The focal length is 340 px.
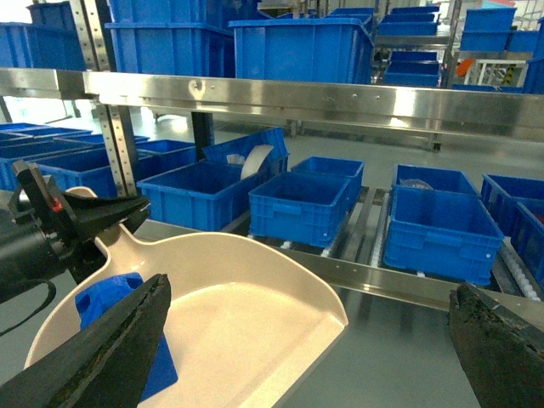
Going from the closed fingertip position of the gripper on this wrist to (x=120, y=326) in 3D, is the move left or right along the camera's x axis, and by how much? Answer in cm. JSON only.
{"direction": "left", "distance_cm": 4.4}

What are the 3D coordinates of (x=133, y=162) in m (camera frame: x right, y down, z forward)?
(-0.593, -0.202, 1.391)

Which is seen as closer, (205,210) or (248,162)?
(205,210)

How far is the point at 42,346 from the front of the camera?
0.233 meters

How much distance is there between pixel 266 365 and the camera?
0.271m

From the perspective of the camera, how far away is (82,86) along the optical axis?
1224mm

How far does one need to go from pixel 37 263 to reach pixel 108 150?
47.94 inches

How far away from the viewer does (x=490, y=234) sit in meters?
1.064

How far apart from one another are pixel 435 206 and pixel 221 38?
3.300 feet

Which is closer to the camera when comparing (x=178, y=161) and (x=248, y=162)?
(x=248, y=162)

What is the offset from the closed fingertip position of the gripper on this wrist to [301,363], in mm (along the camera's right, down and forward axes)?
(10, 97, 166)

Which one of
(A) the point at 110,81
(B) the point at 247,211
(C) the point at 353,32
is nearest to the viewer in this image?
(C) the point at 353,32

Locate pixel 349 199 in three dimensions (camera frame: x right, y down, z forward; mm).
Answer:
(311, -54, 1468)

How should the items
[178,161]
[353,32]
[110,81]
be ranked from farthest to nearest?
[178,161], [110,81], [353,32]

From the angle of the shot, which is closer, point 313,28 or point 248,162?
point 313,28

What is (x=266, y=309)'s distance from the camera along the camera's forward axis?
31.6 centimetres

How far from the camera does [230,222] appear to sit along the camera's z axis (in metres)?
1.317

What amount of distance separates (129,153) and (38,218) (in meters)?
1.162

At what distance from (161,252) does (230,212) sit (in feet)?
3.243

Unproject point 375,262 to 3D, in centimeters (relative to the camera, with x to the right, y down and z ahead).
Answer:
(32.9, 17.0, 114.8)

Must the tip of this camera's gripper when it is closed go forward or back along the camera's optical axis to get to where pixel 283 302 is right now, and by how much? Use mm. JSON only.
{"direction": "forward", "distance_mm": 221}

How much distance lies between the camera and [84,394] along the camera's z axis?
63mm

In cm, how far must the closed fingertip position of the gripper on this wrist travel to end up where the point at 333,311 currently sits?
21.5

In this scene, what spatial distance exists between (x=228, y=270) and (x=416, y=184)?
1.456 meters

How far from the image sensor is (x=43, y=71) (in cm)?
114.3

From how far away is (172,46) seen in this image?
987 millimetres
